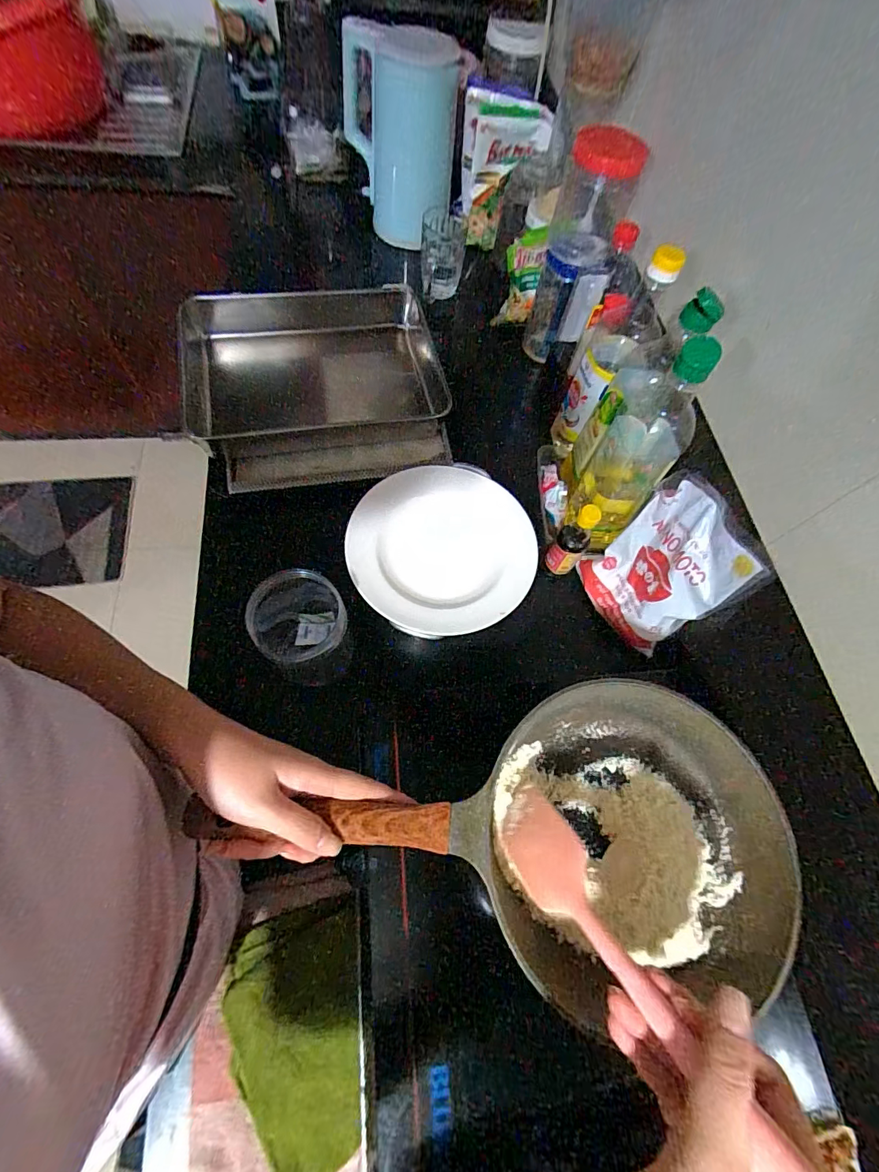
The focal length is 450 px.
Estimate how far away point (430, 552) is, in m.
0.509
